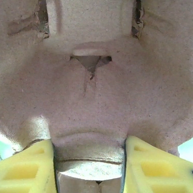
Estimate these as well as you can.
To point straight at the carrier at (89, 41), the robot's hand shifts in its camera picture up.
